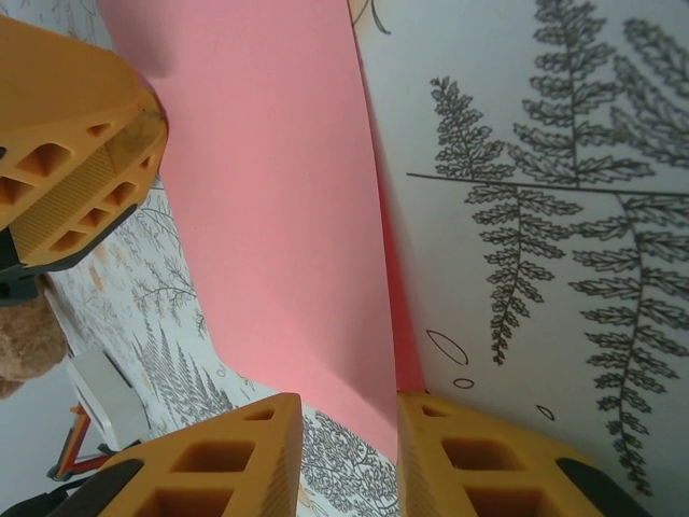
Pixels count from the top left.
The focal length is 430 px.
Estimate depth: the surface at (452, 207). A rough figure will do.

7 cm

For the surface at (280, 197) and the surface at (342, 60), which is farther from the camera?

the surface at (280, 197)

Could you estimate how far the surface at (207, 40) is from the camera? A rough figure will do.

10 cm

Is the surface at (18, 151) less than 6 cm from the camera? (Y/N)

N

